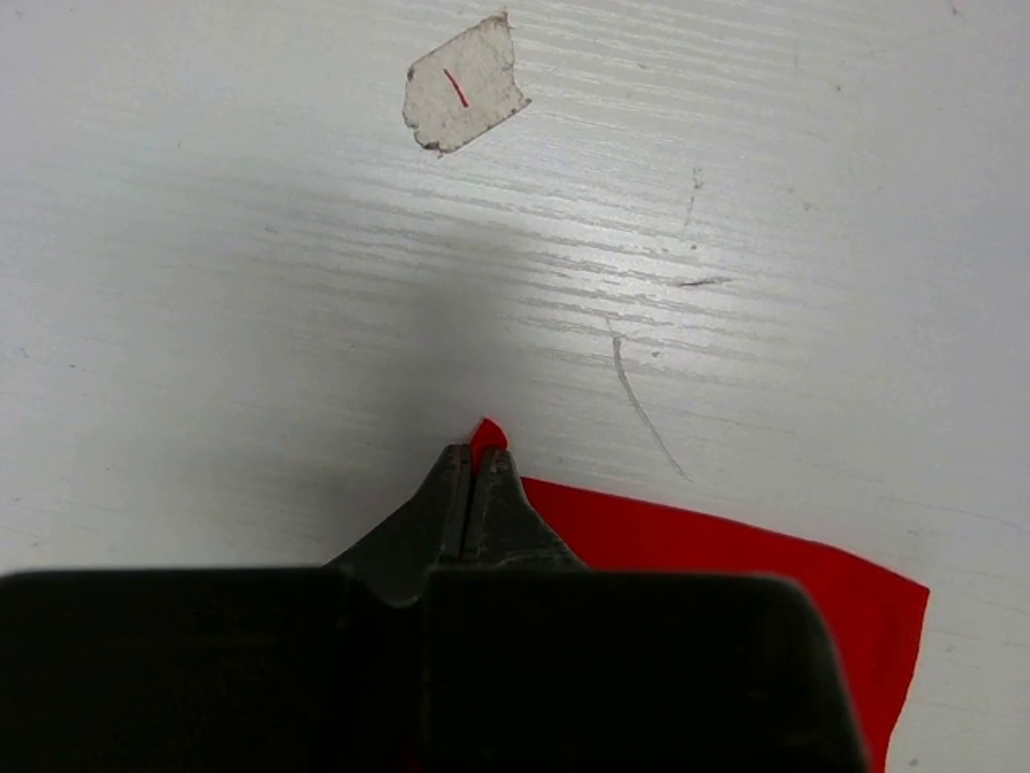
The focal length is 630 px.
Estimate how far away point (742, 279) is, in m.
0.15
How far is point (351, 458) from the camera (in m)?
0.15
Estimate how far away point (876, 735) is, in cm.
16.9
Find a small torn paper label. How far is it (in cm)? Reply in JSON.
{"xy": [465, 84], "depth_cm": 13.7}
